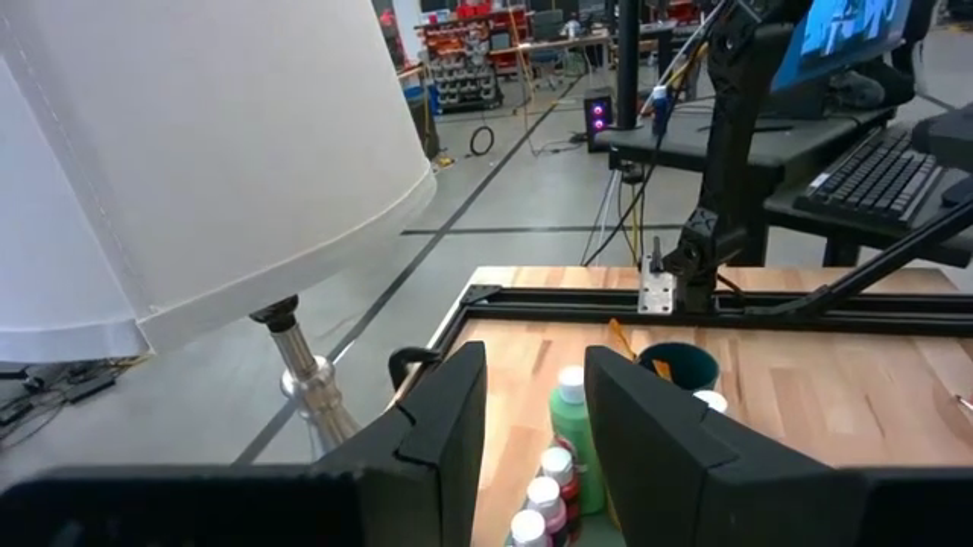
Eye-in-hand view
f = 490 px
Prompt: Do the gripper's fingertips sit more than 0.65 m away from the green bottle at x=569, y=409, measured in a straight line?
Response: no

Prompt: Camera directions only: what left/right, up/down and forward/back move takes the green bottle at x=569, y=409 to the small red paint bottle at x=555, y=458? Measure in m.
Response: 0.012 m left / 0.045 m down / 0.003 m forward

